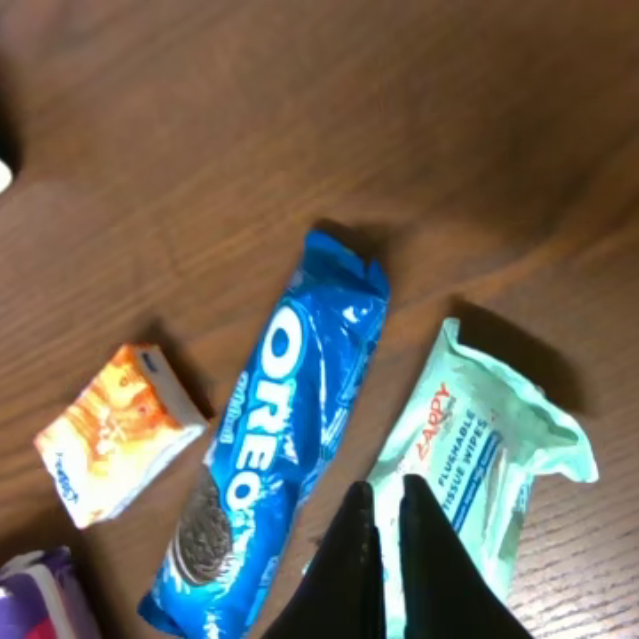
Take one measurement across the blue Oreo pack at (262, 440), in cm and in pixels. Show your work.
Physical size ≈ 4.7 cm
Opposite edges: (223, 423), (323, 467)
Size in the image = √((323 − 223)² + (467 − 423)²) = 109 px
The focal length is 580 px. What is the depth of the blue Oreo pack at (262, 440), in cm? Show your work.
Distance = focal length × physical size / size in the image = 580 × 4.7 / 109 = 25.0 cm
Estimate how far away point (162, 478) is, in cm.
28.5
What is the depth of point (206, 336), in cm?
28.2
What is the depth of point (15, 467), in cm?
31.3
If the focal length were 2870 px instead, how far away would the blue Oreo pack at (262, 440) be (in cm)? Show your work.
Distance = focal length × physical size / size in the image = 2870 × 4.7 / 109 = 123.8 cm
